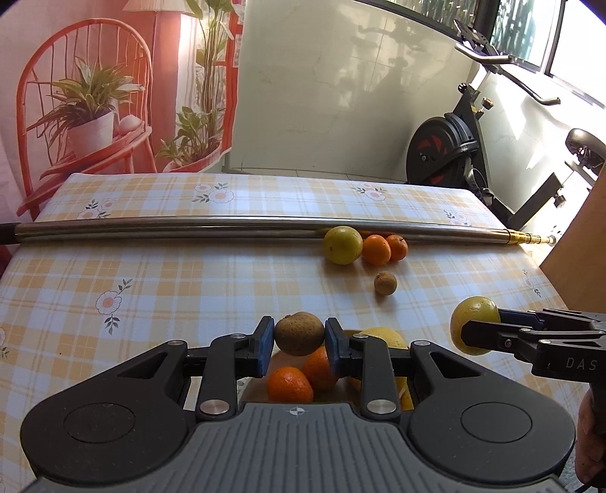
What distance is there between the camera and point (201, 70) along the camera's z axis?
2.525 ft

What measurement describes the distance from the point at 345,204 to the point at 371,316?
218 mm

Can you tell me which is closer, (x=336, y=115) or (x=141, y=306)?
(x=141, y=306)

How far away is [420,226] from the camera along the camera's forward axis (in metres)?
0.39

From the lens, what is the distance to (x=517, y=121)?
93.4cm

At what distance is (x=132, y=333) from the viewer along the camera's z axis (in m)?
0.23

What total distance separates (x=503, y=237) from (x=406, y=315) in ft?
1.06

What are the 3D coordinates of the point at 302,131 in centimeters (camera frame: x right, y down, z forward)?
(2.3, -64.7, 137.0)

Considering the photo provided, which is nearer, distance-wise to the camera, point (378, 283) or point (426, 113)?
point (378, 283)

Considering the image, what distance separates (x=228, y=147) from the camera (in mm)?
1180

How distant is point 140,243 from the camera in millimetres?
318

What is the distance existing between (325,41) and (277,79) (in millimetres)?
307

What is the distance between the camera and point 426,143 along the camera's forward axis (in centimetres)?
125.5

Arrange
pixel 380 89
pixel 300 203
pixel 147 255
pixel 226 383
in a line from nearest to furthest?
pixel 226 383 → pixel 147 255 → pixel 300 203 → pixel 380 89

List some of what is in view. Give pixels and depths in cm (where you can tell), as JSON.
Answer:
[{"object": "checked tablecloth", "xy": [151, 288], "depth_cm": 27.7}, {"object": "green fruit", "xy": [342, 245], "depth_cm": 32.6}, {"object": "long steel pole", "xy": [227, 227], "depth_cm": 33.5}, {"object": "small brown fruit", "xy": [386, 283], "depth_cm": 31.0}, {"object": "exercise bike", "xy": [450, 152], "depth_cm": 105.9}, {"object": "yellow fruit", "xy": [383, 335]}]

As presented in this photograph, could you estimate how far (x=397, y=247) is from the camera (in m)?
0.36

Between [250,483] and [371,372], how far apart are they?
50 millimetres

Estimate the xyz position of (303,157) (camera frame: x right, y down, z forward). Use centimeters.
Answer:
(3.0, -53.9, 147.8)
